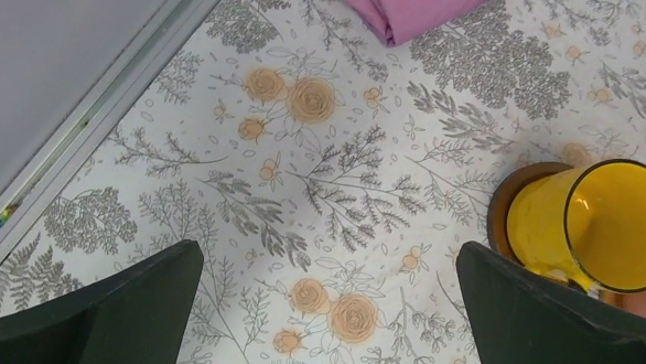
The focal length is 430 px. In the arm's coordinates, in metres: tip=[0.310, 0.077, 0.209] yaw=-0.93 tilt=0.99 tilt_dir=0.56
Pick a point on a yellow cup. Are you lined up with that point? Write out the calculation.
Yellow cup: pixel (622, 225)
Where the gripper would land if lowered straight down: (303, 246)
Gap right in the picture ≈ 0.244 m
Gap up in the picture ≈ 0.014 m
Picture right, in the arm's axes = (cos(yaw), sin(yaw)) = (cos(-0.93), sin(-0.93)) = (0.598, -0.802)
Picture up, in the arm's axes = (-sin(yaw), cos(yaw)) = (0.802, 0.598)
Move = gap right · picture right + gap up · picture up = 0.244 · (0.598, -0.802) + 0.014 · (0.802, 0.598) = (0.157, -0.187) m
New position = tip + move = (0.310, 0.077) + (0.157, -0.187) = (0.467, -0.110) m
Length of the move = √(0.157² + (-0.187)²) = 0.244 m
Lined up (within 0.02 m)? 0.244 ≥ 0.02, so no
